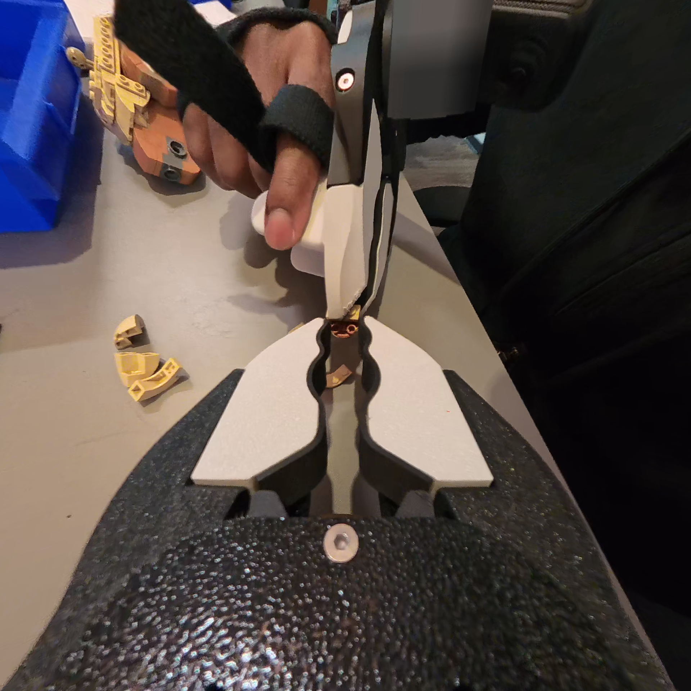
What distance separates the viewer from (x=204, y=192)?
237 millimetres

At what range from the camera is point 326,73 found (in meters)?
0.134

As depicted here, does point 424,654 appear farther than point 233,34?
No

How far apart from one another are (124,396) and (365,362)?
140 millimetres

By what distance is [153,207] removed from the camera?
0.721ft

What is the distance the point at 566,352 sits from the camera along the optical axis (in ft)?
0.616

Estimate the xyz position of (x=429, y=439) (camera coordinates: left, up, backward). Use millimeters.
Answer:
(-21, -23, -72)

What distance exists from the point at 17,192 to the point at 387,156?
211mm

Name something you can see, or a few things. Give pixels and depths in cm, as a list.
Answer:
- larger brown-and-tan brick model (138, 113): 20.4 cm
- blue bin (34, 123): 16.6 cm
- grey table (157, 269): 19.6 cm

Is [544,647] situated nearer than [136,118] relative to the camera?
Yes

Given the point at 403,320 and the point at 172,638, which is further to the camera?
the point at 403,320

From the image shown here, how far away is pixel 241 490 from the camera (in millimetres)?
61

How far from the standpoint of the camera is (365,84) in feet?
0.363

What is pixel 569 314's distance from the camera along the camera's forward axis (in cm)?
17.8

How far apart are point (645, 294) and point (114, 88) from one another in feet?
1.110

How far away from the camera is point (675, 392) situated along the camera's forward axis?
0.143 m

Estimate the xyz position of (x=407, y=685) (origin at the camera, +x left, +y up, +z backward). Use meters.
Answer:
(-0.008, -0.042, -0.036)

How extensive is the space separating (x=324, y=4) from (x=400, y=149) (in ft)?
4.677
